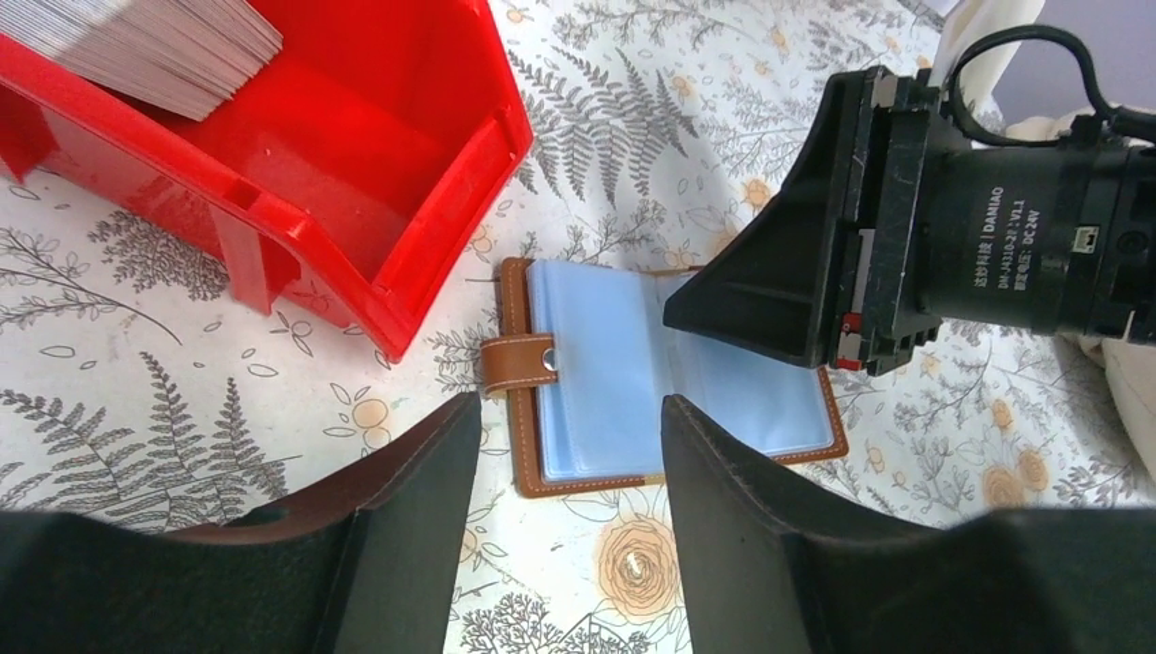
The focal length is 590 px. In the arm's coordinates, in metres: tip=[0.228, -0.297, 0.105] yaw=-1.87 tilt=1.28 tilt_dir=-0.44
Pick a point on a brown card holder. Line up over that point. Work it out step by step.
Brown card holder: pixel (515, 353)
Going straight down, the gripper lands at: (474, 464)
Offset right in the image ≈ 0.010 m
Offset up in the image ≈ 0.043 m
Image right, in the arm's axes = (cos(yaw), sin(yaw)) = (cos(-1.87), sin(-1.87)) = (-0.295, -0.956)
Image up, in the arm's axes = (-sin(yaw), cos(yaw)) = (0.956, -0.295)
Move = offset right · image right + offset up · image up = 0.010 · (-0.295, -0.956) + 0.043 · (0.956, -0.295) = (0.038, -0.022) m
Target = tip + move = (0.228, -0.297) + (0.038, -0.022) = (0.266, -0.319) m
Length of the move = √(0.038² + (-0.022)²) = 0.044 m
Lined up to begin with (within 0.02 m)? 0.044 ≥ 0.02, so no
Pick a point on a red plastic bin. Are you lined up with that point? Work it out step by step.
Red plastic bin: pixel (334, 177)
Going straight down, the gripper lands at: (474, 464)
Offset right in the image ≈ -0.068 m
Offset up in the image ≈ 0.114 m
Image right, in the arm's axes = (cos(yaw), sin(yaw)) = (cos(-1.87), sin(-1.87)) = (-0.295, -0.956)
Image up, in the arm's axes = (-sin(yaw), cos(yaw)) = (0.956, -0.295)
Move = offset right · image right + offset up · image up = -0.068 · (-0.295, -0.956) + 0.114 · (0.956, -0.295) = (0.129, 0.031) m
Target = tip + move = (0.228, -0.297) + (0.129, 0.031) = (0.357, -0.266) m
Length of the move = √(0.129² + 0.031²) = 0.133 m
Lined up (within 0.02 m)? 0.133 ≥ 0.02, so no
